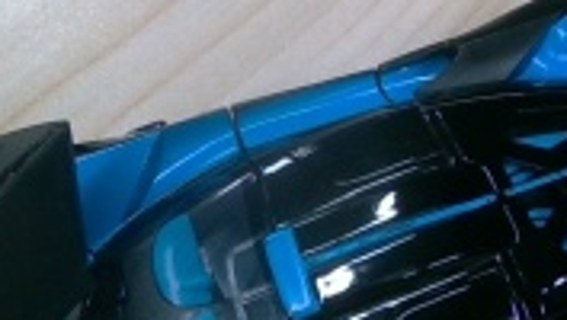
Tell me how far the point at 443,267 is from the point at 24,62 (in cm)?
9.7

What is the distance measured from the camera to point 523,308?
0.283 ft

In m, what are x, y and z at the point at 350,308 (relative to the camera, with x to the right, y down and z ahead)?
(0.008, 0.018, 0.085)

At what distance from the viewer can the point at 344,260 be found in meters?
0.087

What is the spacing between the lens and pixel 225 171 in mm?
103

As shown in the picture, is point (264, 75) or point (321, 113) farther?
point (264, 75)

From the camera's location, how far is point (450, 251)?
0.087 meters

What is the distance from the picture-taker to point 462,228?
0.088 m

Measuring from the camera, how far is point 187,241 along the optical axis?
0.099 m

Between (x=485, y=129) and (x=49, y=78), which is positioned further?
(x=49, y=78)

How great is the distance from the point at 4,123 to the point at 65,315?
66mm

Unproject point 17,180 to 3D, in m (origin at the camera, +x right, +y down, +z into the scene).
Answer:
(-0.027, 0.002, 0.074)

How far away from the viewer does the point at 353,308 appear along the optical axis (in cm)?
8.5

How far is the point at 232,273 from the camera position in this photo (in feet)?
0.306

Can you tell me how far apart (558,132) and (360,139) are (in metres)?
0.029

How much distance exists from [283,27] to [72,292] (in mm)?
76

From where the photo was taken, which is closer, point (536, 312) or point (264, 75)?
point (536, 312)
